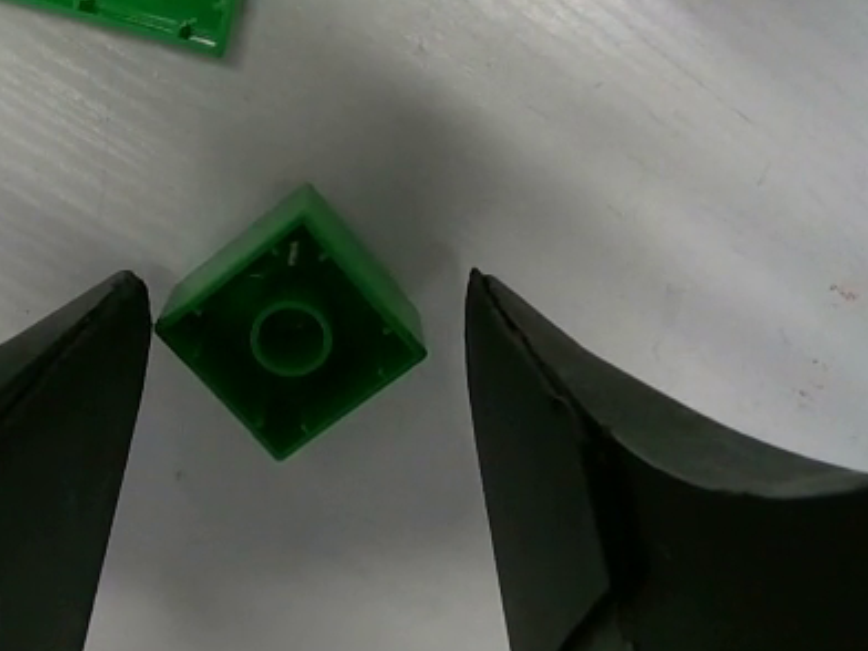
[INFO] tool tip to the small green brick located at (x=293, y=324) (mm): 7
